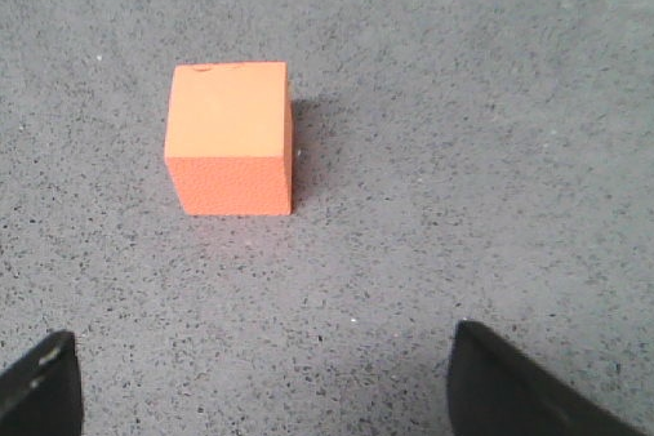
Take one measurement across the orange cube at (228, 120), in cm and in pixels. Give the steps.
Actual size ~ 8.2 cm
Edges: (228, 63), (228, 214)
Size in the image = 214 - 63 = 151 px
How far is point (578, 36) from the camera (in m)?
0.40
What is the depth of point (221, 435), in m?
0.30
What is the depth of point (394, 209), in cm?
35.2
